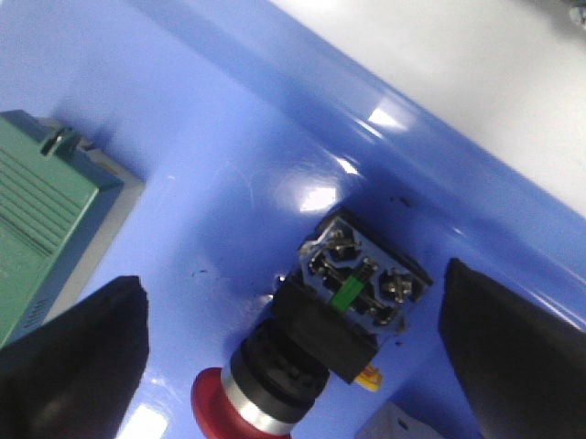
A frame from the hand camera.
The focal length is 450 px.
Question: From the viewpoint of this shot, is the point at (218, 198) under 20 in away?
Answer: yep

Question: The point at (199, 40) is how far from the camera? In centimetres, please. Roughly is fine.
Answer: Estimated at 15 cm.

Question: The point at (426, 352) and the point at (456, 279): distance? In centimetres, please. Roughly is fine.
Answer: Just about 7 cm.

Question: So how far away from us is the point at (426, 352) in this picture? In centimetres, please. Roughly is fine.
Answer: 16 cm from the camera.

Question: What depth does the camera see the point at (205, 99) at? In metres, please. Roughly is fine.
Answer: 0.16 m or so.

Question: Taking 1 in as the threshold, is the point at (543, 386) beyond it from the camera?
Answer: yep

